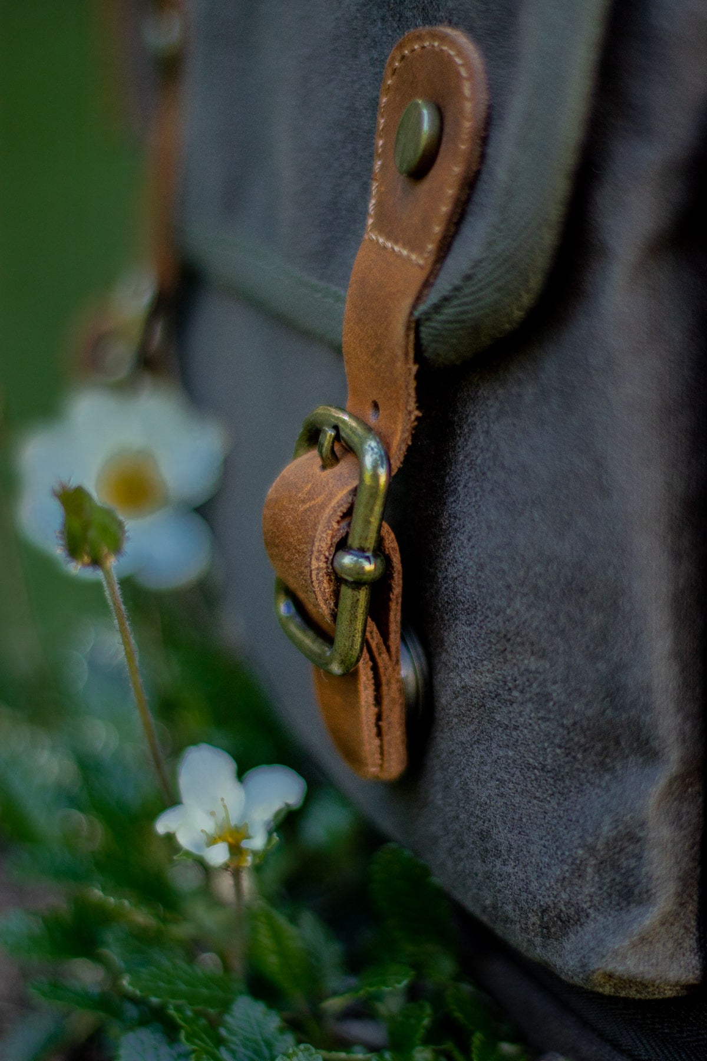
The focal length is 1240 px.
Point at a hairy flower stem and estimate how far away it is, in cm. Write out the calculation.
Location: (135, 675)
Edges: (105, 560), (168, 802)
Apparent span = sqrt((168 - 105)^2 + (802 - 560)^2) = 250 px
True span: about 3.5 cm
Distance from the camera = focal length * true span / apparent span = 1240 * 3.5 / 250 = 17.4 cm
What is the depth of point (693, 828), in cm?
13.4
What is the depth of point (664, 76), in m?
0.119
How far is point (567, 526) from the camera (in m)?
0.132
